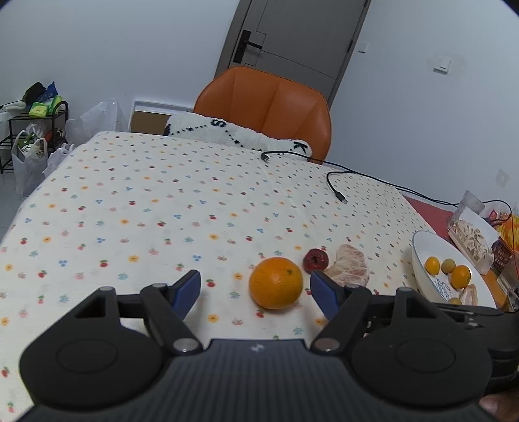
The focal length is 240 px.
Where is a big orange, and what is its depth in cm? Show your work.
Position in the image: (276, 280)
Endpoints: (249, 283), (302, 283)
Apparent span = 302 - 249 = 53 px
Actual span ≈ 4.0 cm
Distance = focal length × actual span / apparent span = 240 × 4.0 / 53 = 18.1 cm
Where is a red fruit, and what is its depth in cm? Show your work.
Position in the image: (316, 260)
Endpoints: (302, 263), (327, 256)
Apparent span = √((327 - 302)² + (263 - 256)²) = 26 px
Actual span ≈ 2.6 cm
Distance = focal length × actual span / apparent span = 240 × 2.6 / 26 = 24.0 cm
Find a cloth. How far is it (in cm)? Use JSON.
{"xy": [195, 126], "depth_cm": 68.5}
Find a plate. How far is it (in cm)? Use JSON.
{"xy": [442, 251], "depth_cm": 32.1}
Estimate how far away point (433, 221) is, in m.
0.529
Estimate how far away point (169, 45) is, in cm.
115.6
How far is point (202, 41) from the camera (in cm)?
119.8
